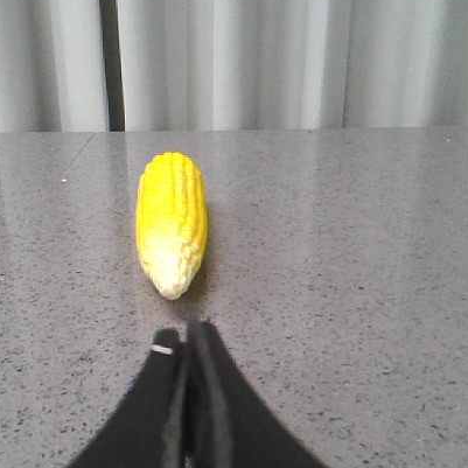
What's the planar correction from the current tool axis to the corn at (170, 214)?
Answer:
Left: 0.9 cm, down: 5.3 cm.
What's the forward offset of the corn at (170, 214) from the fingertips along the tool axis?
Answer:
23.0 cm.
